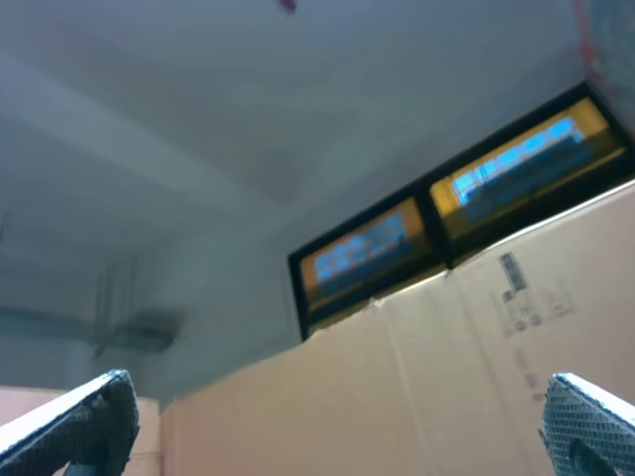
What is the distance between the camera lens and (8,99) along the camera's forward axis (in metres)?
2.245

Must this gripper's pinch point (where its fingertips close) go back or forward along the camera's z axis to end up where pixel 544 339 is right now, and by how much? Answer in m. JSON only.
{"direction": "forward", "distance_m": 0.549}

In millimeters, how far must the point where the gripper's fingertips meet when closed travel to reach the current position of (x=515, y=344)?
669

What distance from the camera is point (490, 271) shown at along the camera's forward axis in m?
0.736

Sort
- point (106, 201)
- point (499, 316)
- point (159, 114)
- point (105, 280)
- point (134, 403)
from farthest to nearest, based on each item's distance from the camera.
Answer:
point (105, 280)
point (106, 201)
point (159, 114)
point (499, 316)
point (134, 403)

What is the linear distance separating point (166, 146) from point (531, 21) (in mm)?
2202

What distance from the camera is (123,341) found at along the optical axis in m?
4.074

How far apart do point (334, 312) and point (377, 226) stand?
0.770m

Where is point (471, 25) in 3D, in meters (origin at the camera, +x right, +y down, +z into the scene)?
(0.821, -1.129, 2.226)

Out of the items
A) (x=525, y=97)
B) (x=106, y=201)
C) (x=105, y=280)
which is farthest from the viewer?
(x=105, y=280)

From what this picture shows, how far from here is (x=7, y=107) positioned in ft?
7.480

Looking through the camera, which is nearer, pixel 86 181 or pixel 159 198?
pixel 86 181

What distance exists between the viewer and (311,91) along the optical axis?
8.011 feet

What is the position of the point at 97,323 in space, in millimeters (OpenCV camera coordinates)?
(-2014, 784, 4027)

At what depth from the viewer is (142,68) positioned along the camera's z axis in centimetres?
218.8

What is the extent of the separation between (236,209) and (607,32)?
2.457m

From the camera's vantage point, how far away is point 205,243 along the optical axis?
11.445ft

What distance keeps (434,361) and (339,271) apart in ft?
9.015

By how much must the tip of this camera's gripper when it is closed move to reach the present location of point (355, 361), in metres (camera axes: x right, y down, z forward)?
(0.072, 0.214, 0.764)

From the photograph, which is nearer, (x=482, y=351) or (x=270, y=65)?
(x=482, y=351)

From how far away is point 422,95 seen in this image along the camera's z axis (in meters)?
2.574

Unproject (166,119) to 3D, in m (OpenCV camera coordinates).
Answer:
(-0.855, -0.672, 2.472)

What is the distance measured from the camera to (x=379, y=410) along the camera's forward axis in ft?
2.589

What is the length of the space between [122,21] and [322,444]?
2.016m

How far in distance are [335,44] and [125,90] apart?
1.126 m

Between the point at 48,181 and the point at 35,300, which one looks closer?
the point at 48,181

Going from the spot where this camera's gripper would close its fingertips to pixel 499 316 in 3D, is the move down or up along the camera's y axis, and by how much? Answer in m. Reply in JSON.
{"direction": "down", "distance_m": 0.097}
